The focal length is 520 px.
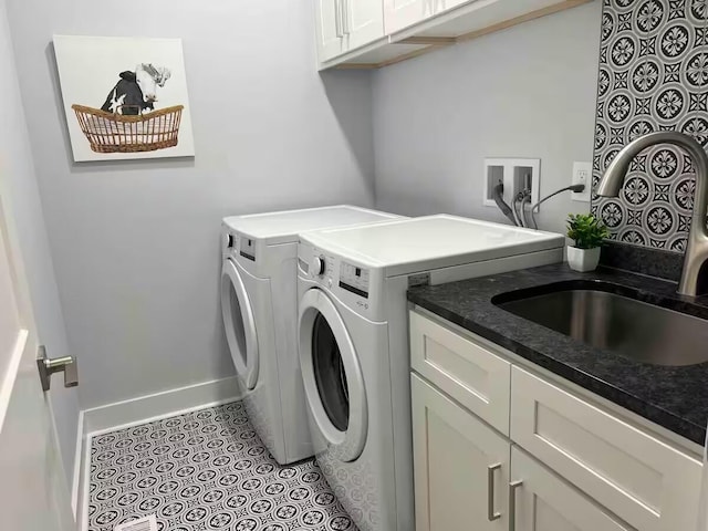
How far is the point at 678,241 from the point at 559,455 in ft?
2.32

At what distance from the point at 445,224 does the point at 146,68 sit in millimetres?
1419

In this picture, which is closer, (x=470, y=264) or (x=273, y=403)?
(x=470, y=264)

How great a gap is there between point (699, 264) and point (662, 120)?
38cm

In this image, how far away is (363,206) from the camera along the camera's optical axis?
277 cm

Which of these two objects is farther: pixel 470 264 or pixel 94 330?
pixel 94 330

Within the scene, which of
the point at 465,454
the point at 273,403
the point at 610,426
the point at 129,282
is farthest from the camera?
the point at 129,282

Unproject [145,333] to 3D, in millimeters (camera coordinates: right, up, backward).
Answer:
(-976, -318, -2443)

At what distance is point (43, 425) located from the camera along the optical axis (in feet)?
2.82

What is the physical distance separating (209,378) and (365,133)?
1476 mm

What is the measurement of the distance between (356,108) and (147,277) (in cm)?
130

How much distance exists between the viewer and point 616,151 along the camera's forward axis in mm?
1436

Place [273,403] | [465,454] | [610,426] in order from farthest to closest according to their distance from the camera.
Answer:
[273,403] > [465,454] > [610,426]

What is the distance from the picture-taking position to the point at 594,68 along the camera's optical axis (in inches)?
58.0

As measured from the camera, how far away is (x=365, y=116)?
2676 millimetres

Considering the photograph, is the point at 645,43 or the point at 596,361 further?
the point at 645,43

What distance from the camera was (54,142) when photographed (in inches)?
84.1

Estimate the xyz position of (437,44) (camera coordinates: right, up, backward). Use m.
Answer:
(0.32, 0.85, -2.02)

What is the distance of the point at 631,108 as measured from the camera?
1381mm

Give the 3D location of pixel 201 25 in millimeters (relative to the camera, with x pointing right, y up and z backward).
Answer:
(-664, 1046, -2279)

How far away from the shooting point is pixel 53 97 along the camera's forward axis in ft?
6.90

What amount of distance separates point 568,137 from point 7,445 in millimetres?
1563

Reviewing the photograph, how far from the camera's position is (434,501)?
141 centimetres
